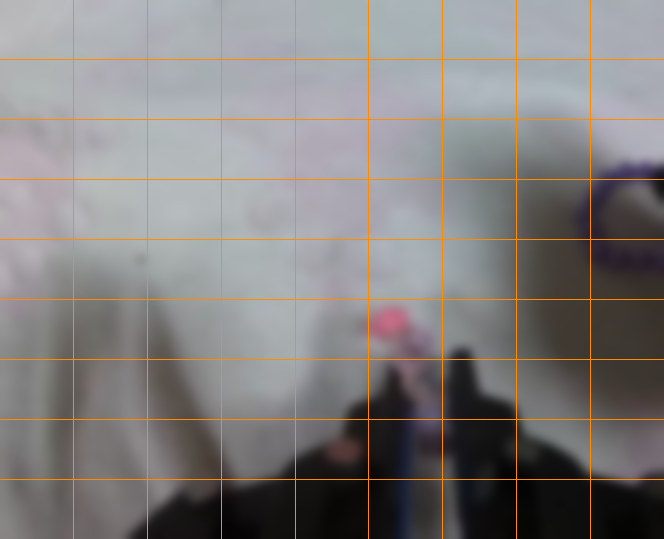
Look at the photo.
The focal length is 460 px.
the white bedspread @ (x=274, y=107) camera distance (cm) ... 20.9
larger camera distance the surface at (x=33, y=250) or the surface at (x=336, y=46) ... surface at (x=336, y=46)
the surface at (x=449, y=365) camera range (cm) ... 10.9
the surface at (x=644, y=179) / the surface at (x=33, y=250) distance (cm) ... 28.5
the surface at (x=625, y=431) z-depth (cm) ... 12.1
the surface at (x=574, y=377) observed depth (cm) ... 13.3
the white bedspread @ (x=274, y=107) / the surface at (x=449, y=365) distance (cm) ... 15.4
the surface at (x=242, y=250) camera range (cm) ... 17.1
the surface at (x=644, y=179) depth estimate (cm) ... 17.9
